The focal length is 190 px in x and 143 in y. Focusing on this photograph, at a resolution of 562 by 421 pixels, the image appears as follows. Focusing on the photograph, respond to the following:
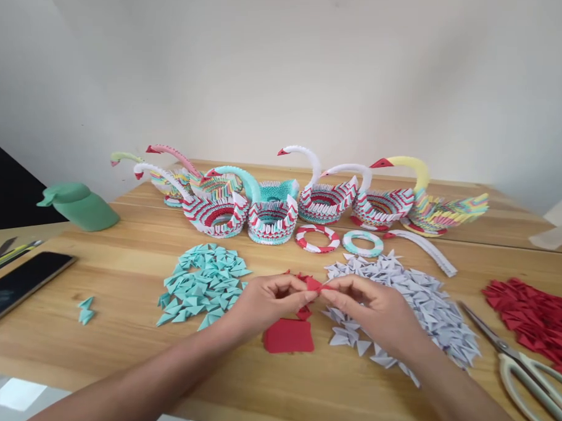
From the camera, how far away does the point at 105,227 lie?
440 mm

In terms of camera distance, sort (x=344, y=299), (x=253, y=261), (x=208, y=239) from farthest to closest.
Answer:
(x=208, y=239) → (x=253, y=261) → (x=344, y=299)

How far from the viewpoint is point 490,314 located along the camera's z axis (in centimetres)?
33.2

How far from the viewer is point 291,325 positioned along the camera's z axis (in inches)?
11.47

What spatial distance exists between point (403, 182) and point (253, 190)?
51.5cm

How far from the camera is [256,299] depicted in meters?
0.231

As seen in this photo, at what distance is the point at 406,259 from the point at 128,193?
0.766 meters

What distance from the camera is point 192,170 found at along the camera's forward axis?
1.534 ft

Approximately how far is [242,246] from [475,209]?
0.513 meters

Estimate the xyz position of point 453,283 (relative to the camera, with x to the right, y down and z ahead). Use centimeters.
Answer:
(31.9, 18.0, 37.6)

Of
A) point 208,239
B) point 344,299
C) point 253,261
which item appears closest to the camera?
point 344,299

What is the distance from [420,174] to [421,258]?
0.773 ft

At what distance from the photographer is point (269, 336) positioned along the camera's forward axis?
0.277 meters

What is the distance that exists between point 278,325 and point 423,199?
425 mm

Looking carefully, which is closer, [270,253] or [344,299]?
[344,299]

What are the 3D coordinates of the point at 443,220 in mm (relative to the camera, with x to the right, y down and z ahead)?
(351, 29, 434)

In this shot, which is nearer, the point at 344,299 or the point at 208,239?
the point at 344,299

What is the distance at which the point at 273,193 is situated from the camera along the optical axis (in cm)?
52.5

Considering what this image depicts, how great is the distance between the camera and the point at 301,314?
30.2 centimetres

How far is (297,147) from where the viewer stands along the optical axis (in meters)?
0.365

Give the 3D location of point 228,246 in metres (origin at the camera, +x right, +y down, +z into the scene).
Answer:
(-0.113, 0.101, 0.413)

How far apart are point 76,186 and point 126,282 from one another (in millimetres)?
276
